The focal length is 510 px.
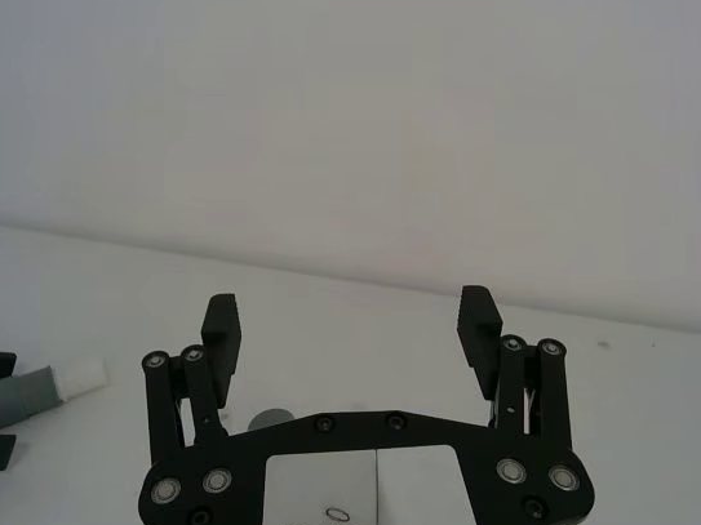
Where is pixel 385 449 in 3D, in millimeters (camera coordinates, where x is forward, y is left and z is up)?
(110, -7, -40)

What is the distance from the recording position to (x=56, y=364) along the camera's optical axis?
324 millimetres

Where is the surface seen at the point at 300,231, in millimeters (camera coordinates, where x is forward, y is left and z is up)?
(428, 43, 26)

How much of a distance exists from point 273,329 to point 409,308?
0.353 feet

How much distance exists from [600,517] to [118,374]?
0.952 ft

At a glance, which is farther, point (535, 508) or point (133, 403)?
point (133, 403)

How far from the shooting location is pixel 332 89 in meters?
0.362

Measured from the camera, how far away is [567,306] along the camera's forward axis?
16.12 inches

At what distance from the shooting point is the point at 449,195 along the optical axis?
0.385 metres

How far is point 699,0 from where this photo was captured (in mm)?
298

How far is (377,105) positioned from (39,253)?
1.026 ft

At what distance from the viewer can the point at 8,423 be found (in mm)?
277

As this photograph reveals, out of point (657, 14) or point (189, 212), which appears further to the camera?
point (189, 212)

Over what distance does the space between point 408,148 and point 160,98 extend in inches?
7.82

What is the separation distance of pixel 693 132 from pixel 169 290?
15.23 inches

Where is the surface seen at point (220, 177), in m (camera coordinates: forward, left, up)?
(0.417, 0.108, 0.071)

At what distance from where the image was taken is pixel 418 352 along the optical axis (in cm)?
35.7

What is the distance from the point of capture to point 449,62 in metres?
0.338

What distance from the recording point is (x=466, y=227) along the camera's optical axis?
0.394m

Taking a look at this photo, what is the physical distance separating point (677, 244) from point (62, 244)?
0.496m

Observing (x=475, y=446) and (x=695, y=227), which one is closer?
(x=475, y=446)

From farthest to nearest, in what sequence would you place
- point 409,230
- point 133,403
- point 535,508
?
point 409,230 > point 133,403 > point 535,508

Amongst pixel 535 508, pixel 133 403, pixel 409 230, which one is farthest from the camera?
pixel 409 230
